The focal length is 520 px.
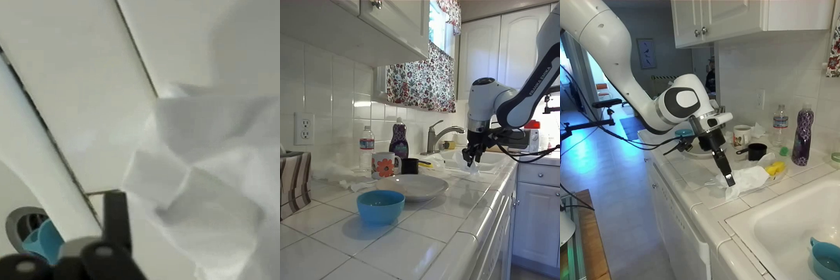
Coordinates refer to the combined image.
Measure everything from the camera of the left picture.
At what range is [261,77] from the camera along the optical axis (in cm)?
18.8

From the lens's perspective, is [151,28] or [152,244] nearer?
[151,28]

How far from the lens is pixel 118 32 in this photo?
0.194m

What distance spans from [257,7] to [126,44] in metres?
0.049

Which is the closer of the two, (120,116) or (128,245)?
(128,245)

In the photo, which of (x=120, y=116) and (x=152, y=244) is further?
(x=152, y=244)

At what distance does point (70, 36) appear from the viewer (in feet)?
0.662

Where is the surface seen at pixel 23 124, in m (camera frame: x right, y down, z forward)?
(-0.054, -0.007, 0.237)

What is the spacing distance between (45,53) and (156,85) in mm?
48

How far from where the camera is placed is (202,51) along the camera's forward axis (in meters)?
0.189

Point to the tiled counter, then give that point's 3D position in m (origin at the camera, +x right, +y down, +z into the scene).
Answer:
(72, 44), at (-0.027, -0.037, 0.204)

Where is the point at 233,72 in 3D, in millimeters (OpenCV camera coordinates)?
(33, -24, 190)

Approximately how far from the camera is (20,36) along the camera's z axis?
0.685ft

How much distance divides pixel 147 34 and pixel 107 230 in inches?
3.29

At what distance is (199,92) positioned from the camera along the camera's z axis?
199 millimetres

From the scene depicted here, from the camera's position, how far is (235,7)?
0.176 m

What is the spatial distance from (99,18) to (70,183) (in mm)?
91

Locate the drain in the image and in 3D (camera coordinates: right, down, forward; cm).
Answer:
(15, 224), at (-15.9, 10.7, 64.3)

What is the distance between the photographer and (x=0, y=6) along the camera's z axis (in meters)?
0.203
